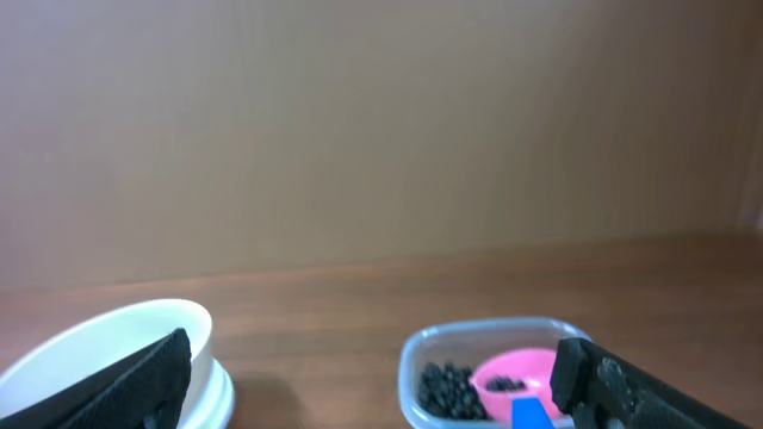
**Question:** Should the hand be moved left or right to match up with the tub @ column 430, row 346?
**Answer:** right

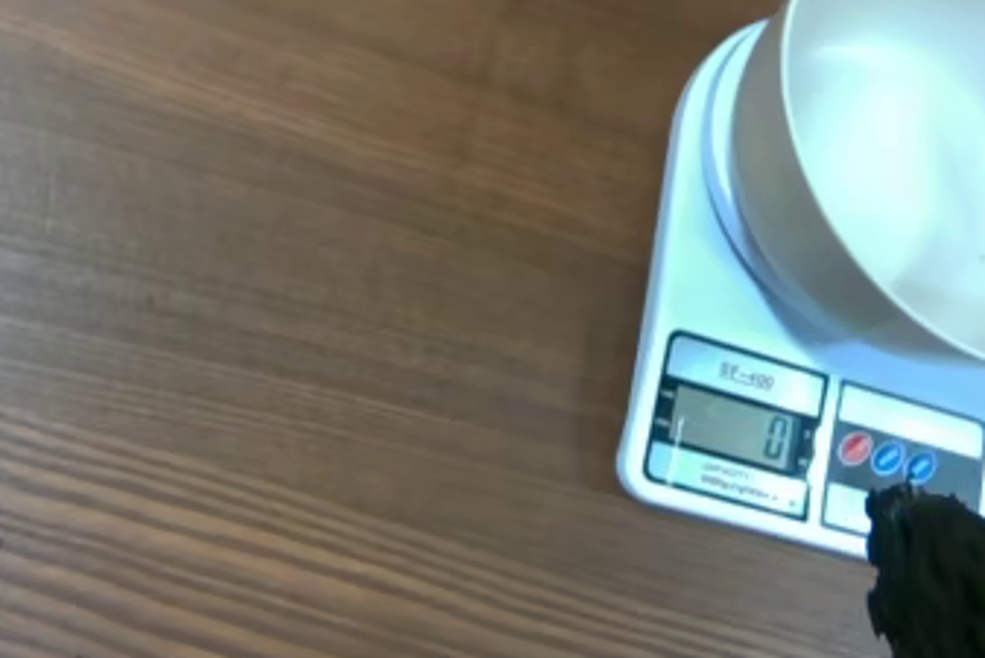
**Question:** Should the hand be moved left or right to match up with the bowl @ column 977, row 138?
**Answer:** right

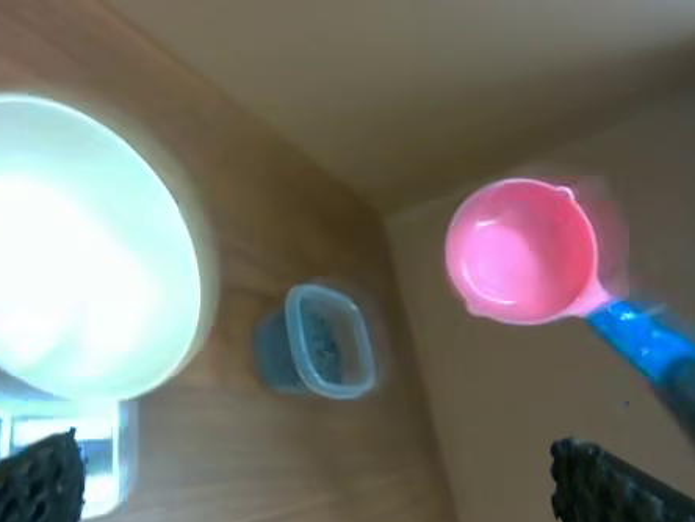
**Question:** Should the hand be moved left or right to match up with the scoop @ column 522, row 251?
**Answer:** right

